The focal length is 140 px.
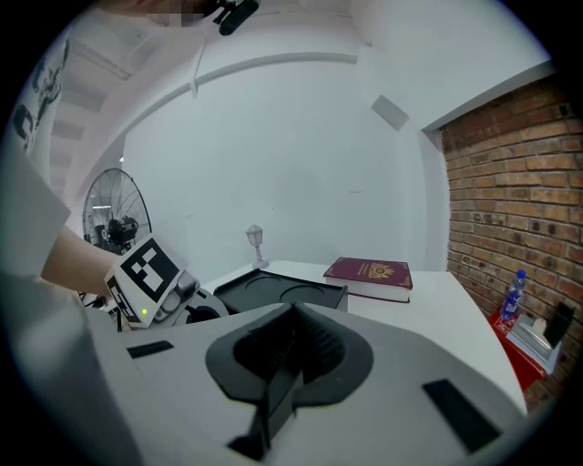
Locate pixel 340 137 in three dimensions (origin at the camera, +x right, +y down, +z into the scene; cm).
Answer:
(29.9, -59.7, 74.7)

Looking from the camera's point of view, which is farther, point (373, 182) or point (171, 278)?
point (373, 182)

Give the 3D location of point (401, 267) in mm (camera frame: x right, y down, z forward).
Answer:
(334, 109, 353)

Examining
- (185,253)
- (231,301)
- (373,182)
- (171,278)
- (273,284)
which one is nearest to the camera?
(171,278)

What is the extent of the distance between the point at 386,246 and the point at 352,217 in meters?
0.329

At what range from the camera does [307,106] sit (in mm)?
719

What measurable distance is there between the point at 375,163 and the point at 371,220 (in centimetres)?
37.9

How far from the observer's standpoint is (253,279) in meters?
0.345

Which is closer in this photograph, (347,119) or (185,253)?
(347,119)

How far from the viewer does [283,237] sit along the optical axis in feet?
2.838

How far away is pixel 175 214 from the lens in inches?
34.54

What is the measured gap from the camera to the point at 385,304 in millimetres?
289

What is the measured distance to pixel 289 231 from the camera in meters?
0.858

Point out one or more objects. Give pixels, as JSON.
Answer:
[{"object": "brick wall", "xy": [510, 201]}]

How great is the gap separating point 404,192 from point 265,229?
3.226ft

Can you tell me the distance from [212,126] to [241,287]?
109.4cm

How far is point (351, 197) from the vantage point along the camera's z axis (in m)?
0.805

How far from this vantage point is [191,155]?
2.623 ft
